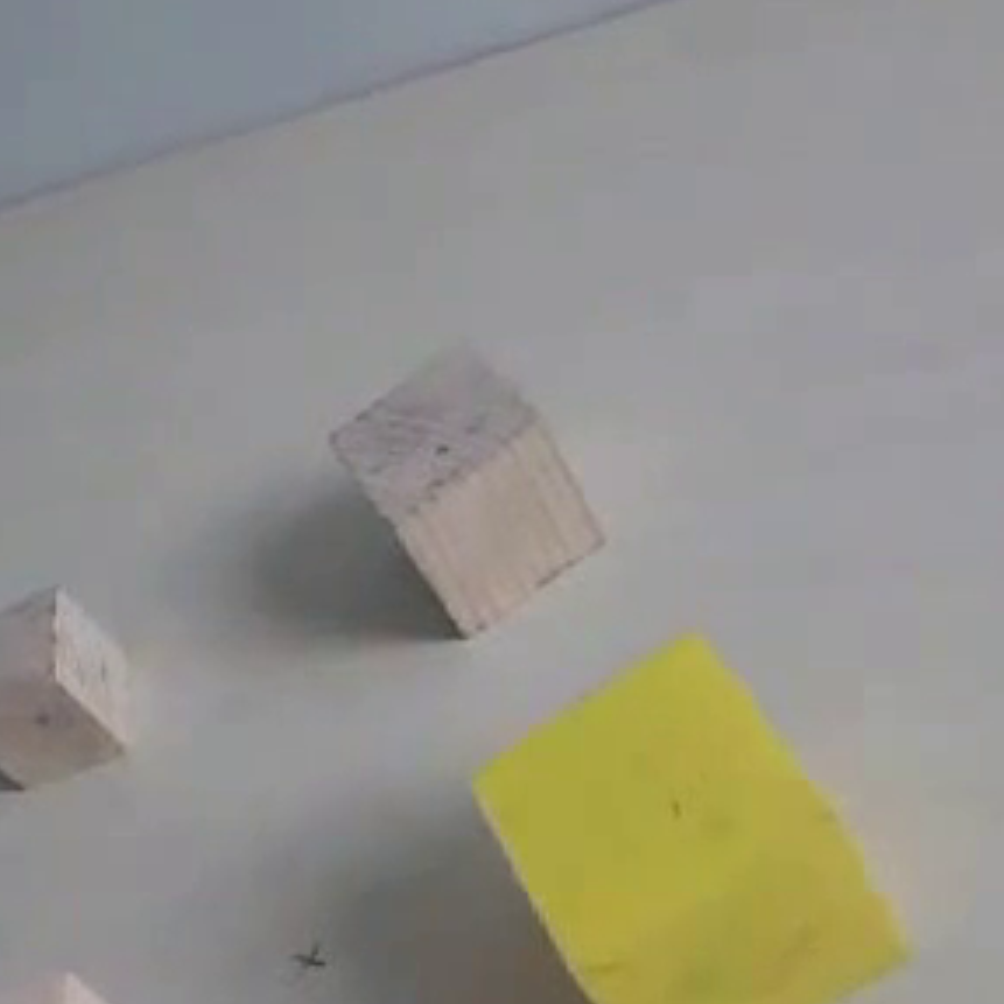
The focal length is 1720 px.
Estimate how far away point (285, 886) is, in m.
0.471
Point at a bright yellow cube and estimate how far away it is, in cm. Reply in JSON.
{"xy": [683, 858], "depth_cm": 34.4}
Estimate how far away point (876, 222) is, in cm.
51.3
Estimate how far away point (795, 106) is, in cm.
56.2
